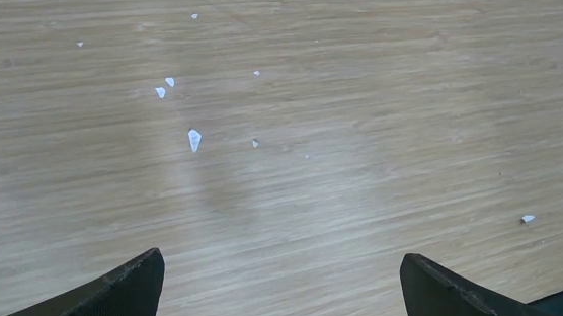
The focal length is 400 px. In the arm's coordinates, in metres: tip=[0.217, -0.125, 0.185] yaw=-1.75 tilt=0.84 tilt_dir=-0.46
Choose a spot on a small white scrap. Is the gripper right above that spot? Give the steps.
Small white scrap: at (193, 135)
Going straight down, the gripper lands at: (220, 217)
Error right in the image ≈ -0.020 m
Error up in the image ≈ 0.064 m
Image right, in the arm's axes = (cos(yaw), sin(yaw)) = (cos(-1.75), sin(-1.75)) = (-0.178, -0.984)
Image up, in the arm's axes = (-sin(yaw), cos(yaw)) = (0.984, -0.178)
Move = error right × image right + error up × image up = -0.020 × (-0.178, -0.984) + 0.064 × (0.984, -0.178) = (0.067, 0.008) m
Target = tip + move = (0.217, -0.125) + (0.067, 0.008) = (0.284, -0.117) m
Length of the move = √(0.067² + 0.008²) = 0.067 m
Lined up (within 0.02 m)? 0.067 ≥ 0.02, so no
